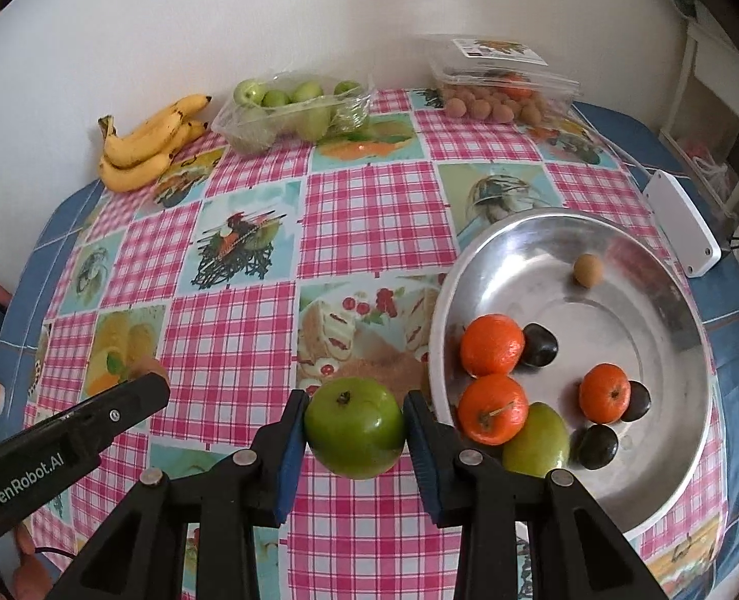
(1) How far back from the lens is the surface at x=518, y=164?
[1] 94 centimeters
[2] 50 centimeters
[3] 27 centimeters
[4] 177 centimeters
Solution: 3
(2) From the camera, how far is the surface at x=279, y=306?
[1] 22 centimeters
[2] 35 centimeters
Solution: 1
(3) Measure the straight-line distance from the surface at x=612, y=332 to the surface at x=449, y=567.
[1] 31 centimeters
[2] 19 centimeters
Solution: 2
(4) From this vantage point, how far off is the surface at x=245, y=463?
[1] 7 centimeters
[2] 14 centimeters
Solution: 1
